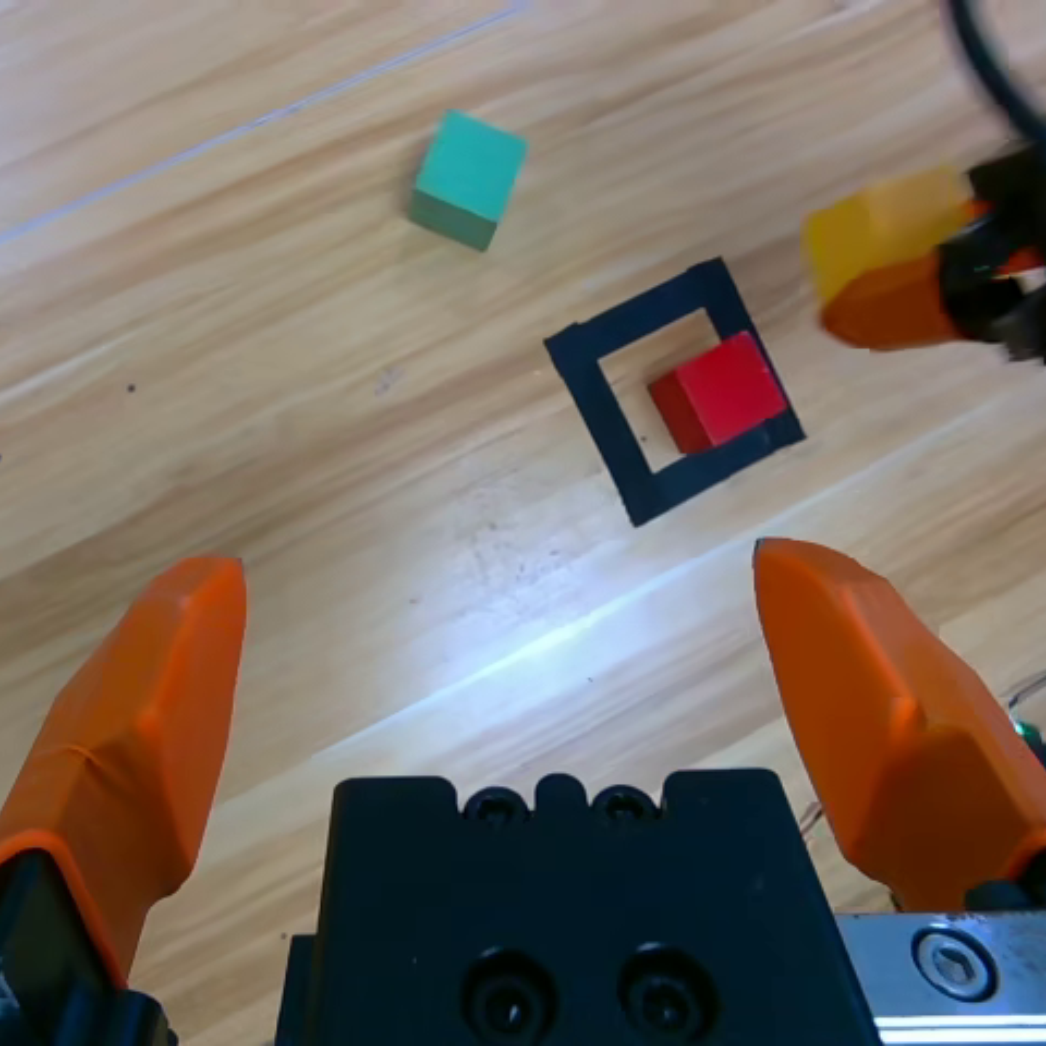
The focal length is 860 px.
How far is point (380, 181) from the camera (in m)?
0.415
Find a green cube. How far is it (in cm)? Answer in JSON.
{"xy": [473, 162], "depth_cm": 37.8}
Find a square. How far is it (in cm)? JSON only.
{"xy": [704, 288], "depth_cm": 43.0}
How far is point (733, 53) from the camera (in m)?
0.432
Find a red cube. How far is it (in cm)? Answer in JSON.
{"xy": [715, 397], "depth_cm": 38.8}
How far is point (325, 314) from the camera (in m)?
0.411
